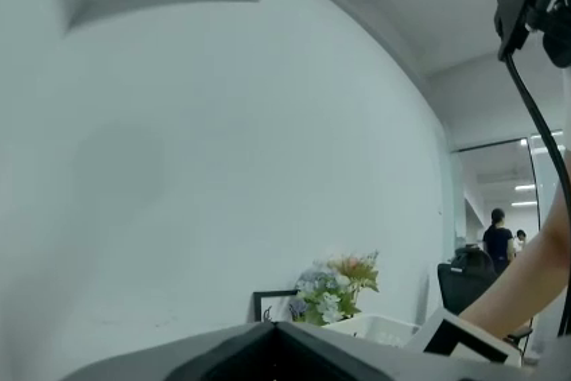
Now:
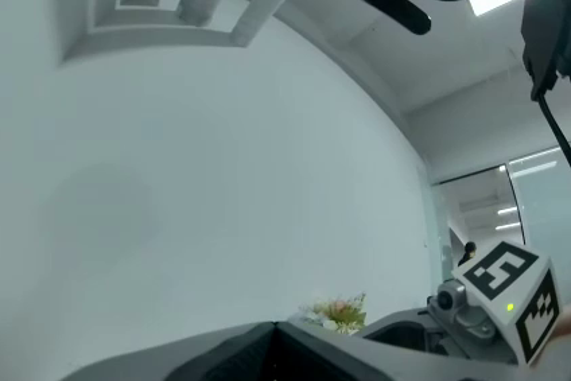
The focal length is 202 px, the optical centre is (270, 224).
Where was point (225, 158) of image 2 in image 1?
[239, 113]
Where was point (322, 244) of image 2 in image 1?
[336, 203]
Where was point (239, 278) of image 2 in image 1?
[254, 232]
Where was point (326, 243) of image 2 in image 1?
[340, 201]
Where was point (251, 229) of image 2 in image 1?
[265, 185]
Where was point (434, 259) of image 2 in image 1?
[447, 226]
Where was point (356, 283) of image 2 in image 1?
[369, 243]
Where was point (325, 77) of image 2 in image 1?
[341, 33]
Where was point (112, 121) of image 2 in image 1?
[124, 82]
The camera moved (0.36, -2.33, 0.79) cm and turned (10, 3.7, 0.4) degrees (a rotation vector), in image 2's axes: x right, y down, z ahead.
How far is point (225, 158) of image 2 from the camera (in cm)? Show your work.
Match in image 1: (239, 113)
Lens distortion: too large to triangulate
Depth: about 51.5 cm
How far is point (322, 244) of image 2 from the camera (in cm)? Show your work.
Match in image 1: (336, 203)
Lens distortion: small
Without the rotation = (336, 203) rotated by (-10, -3.7, -0.4) degrees = (322, 238)
Disparity in y = 238 - 244 = -6 px, too small to triangulate
Depth: about 66.7 cm
